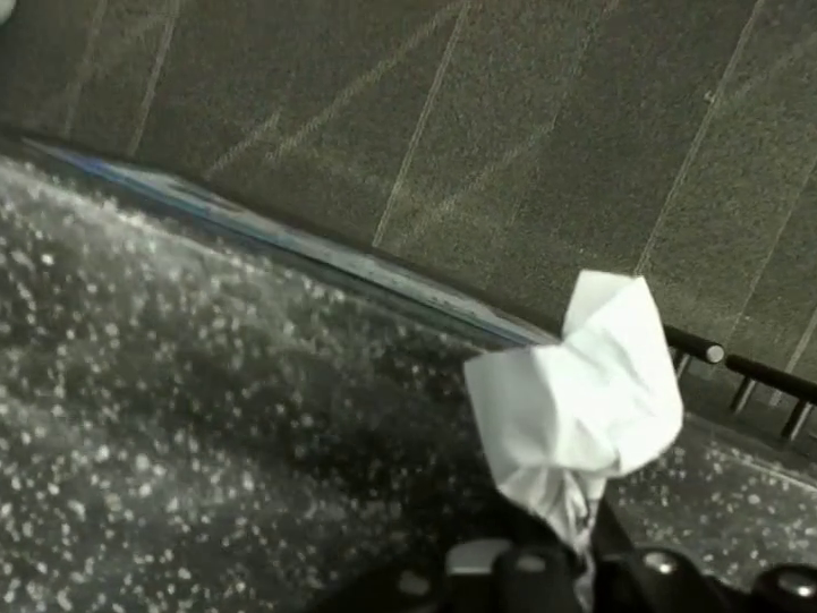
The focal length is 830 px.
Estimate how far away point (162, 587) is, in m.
0.177
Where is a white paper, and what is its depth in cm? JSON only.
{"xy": [576, 400], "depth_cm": 14.1}
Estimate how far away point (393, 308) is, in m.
0.164
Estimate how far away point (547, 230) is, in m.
1.020
